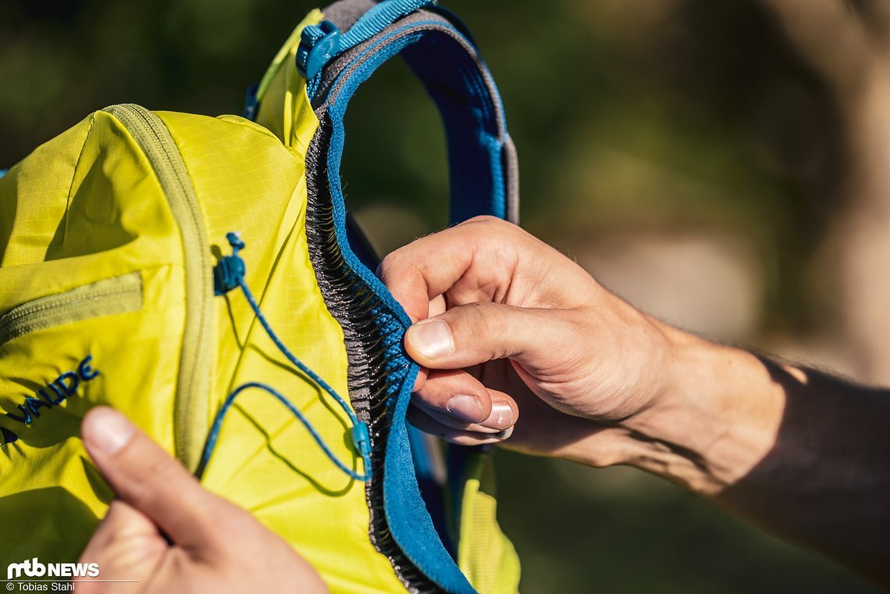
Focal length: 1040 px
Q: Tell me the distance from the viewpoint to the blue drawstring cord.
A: 42.1 cm.
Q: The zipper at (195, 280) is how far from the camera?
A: 40.3 cm.
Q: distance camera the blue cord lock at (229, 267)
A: 40.5 cm.
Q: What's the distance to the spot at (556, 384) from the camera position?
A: 51.9 cm.
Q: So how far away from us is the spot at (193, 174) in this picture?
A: 42.2 cm.
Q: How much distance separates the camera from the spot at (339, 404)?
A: 42.9 cm.
